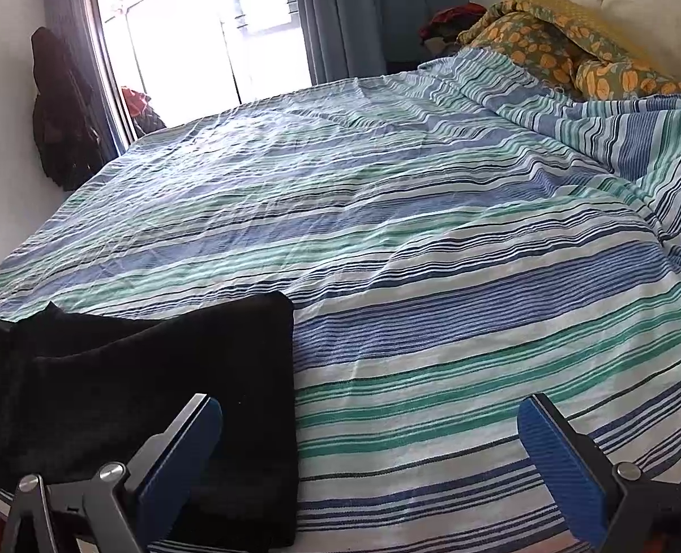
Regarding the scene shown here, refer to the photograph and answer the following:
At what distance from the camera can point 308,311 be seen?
26.9 centimetres

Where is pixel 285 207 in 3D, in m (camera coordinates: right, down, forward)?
(-0.076, -0.095, 0.469)

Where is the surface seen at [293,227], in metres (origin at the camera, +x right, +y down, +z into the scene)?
(-0.058, -0.059, 0.419)

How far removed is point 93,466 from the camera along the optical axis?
17.2 cm

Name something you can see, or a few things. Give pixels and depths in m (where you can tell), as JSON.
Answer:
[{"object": "bright window", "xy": [193, 20]}, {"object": "black pants", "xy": [165, 388], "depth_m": 0.217}, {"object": "yellow floral quilt", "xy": [561, 43], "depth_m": 0.627}, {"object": "cream headboard", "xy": [675, 20]}, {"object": "striped bed", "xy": [476, 275], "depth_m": 0.258}]

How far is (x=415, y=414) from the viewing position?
0.590 ft

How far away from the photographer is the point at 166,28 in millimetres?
2114

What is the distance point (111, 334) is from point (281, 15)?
8.834 feet

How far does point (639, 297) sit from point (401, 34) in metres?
2.474

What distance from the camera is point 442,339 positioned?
0.217 m

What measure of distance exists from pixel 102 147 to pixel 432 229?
287.5 centimetres

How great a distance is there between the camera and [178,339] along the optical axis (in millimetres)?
227

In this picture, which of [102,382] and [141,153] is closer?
[102,382]

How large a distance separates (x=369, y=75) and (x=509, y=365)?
7.500ft

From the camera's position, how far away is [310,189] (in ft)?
1.635

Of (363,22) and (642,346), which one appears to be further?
(363,22)

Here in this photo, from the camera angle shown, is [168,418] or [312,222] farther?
[312,222]

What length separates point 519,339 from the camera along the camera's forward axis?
20.0cm
